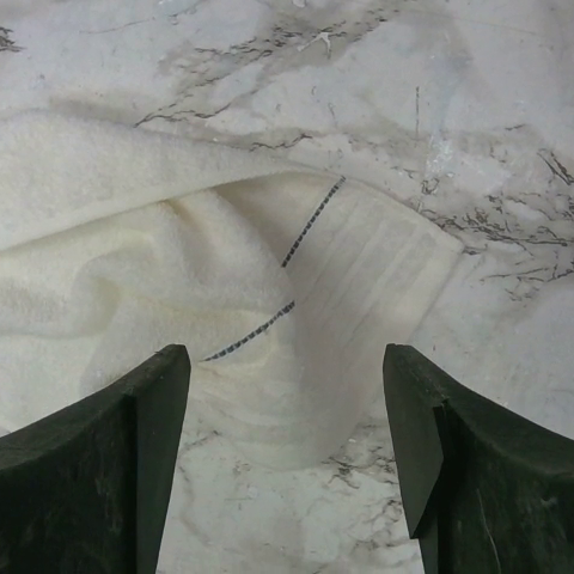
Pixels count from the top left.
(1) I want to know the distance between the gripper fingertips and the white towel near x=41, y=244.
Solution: approx. 18.7 centimeters
